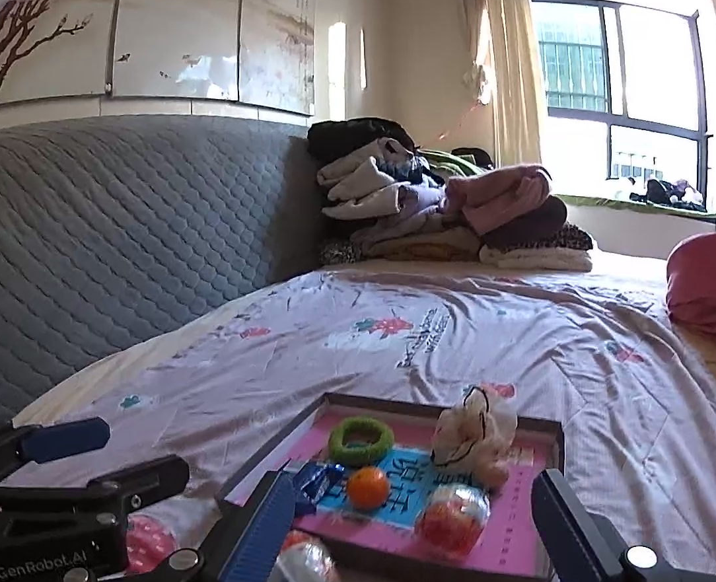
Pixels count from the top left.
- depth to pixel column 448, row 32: 2.56 metres
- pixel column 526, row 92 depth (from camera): 2.34 metres
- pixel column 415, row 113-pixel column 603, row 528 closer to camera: pixel column 603, row 528
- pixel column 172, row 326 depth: 0.96 metres
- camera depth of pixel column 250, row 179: 1.30 metres
